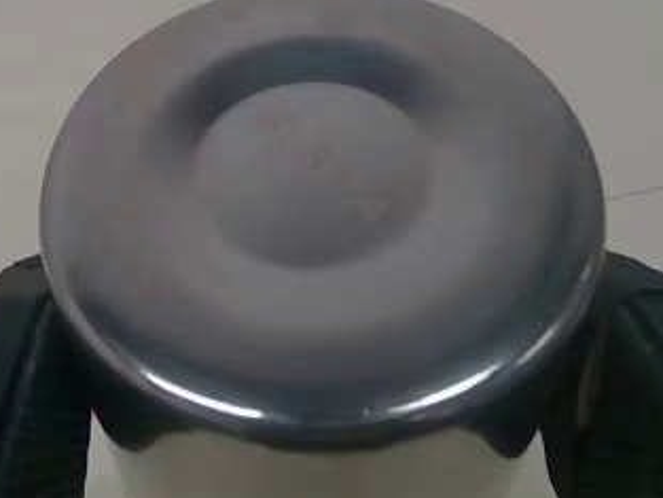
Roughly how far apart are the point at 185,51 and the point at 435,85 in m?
0.024

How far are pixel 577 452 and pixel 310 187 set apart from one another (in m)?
0.036

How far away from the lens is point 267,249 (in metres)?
0.069

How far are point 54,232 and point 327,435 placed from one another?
0.029m

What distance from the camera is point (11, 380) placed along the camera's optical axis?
6.5 centimetres

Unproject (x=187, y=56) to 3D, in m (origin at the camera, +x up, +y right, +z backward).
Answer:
(0.019, -0.014, -0.080)

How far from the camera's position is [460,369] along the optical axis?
0.212 ft

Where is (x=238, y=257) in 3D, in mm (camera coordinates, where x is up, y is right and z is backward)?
(-1, -8, -69)

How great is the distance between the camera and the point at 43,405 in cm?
6.9

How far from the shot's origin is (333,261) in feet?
0.226

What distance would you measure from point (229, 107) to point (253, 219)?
1.2cm

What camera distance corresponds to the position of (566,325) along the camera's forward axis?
69 millimetres

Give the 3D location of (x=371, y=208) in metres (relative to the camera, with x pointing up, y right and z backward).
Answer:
(0.004, 0.003, -0.072)

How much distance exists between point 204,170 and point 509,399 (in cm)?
3.1

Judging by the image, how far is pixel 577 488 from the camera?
0.083m

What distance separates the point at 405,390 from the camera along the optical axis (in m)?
0.063

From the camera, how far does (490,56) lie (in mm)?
80
